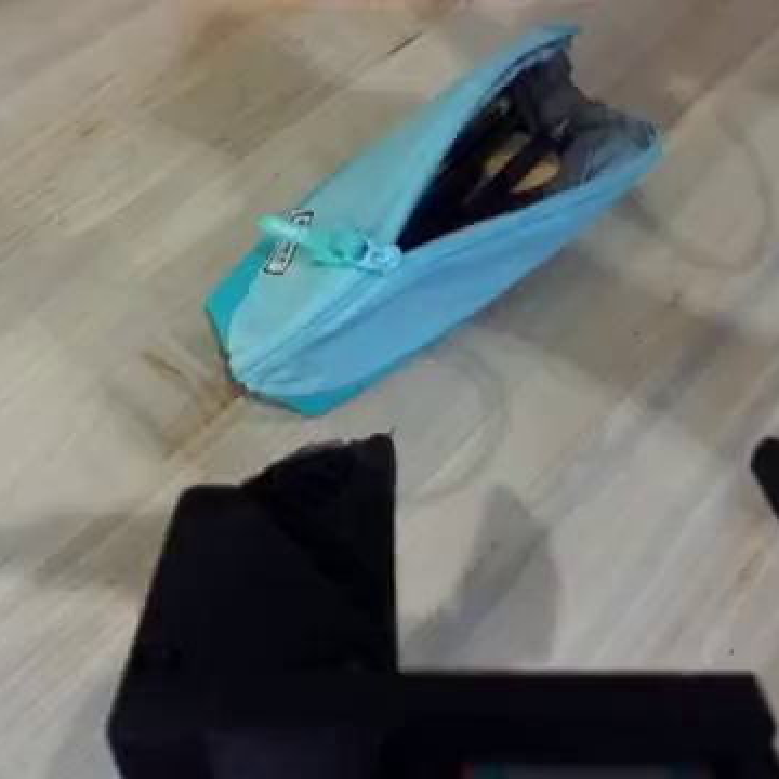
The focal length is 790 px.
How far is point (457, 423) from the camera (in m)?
0.40
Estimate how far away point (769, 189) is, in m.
0.49
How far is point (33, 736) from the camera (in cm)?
32.1
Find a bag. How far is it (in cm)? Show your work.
Position in the image: (474, 191)
Endpoints: (370, 148), (481, 305)
Size in pixels = sqrt((481 - 370)^2 + (305 - 148)^2) = 192 px
Physical size ≈ 9.1 cm
Depth = focal length * physical size / size in pixels = 790 * 9.1 / 192 = 37.4 cm
